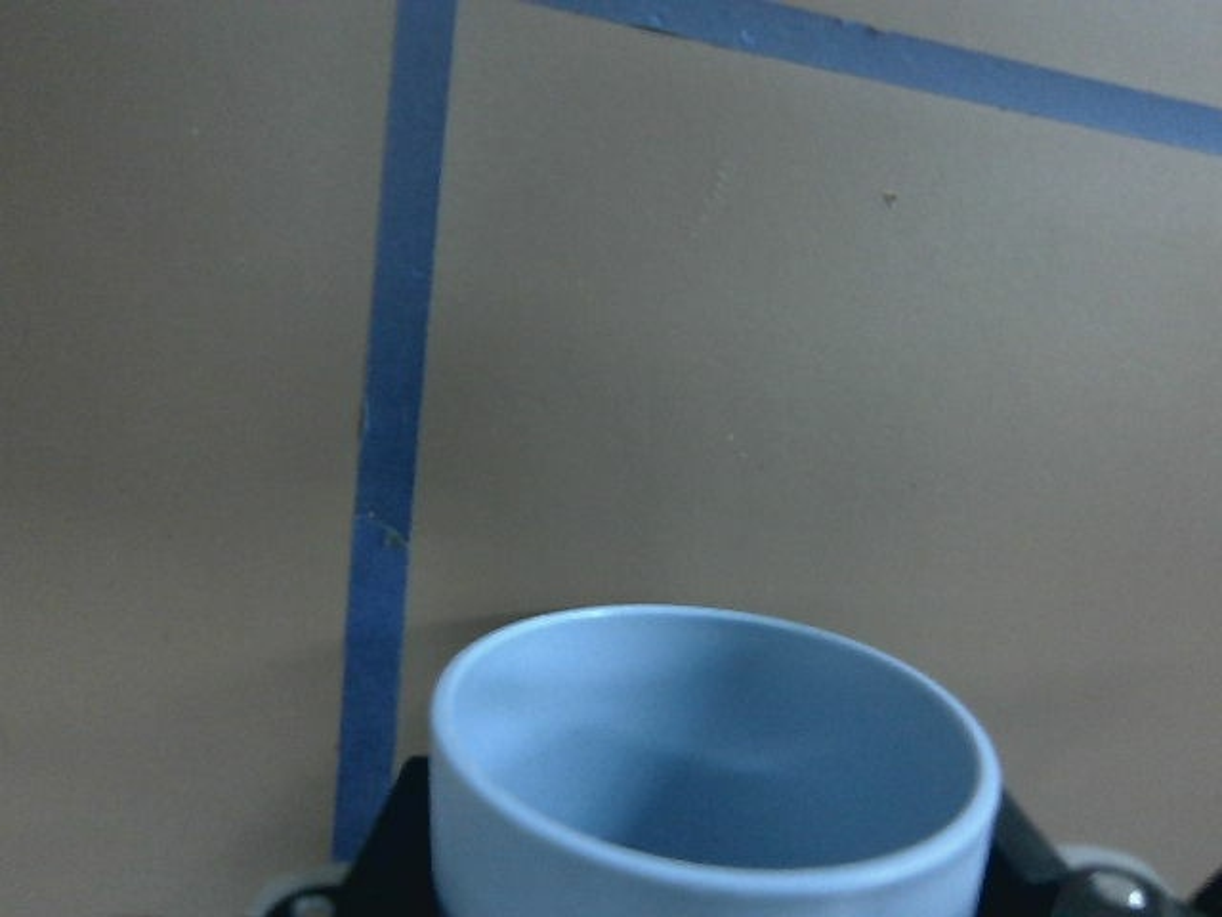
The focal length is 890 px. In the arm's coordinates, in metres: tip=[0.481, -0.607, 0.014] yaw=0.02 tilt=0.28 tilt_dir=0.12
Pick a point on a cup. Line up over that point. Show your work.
Cup: at (642, 759)
Where the gripper would land: (680, 781)
Gap right in the picture ≈ -0.009 m
Gap up in the picture ≈ 0.008 m
Picture right, in the arm's axes = (cos(yaw), sin(yaw)) = (cos(0.02), sin(0.02)) = (1.000, 0.020)
Picture up, in the arm's axes = (-sin(yaw), cos(yaw)) = (-0.020, 1.000)
Move = gap right × picture right + gap up × picture up = -0.009 × (1.000, 0.020) + 0.008 × (-0.020, 1.000) = (-0.009, 0.008) m
Goal = tip + move = (0.481, -0.607) + (-0.009, 0.008) = (0.472, -0.599) m
Distance to move = √((-0.009)² + 0.008²) = 0.012 m
Lined up to begin with (within 0.02 m)? 0.012 < 0.02, so yes
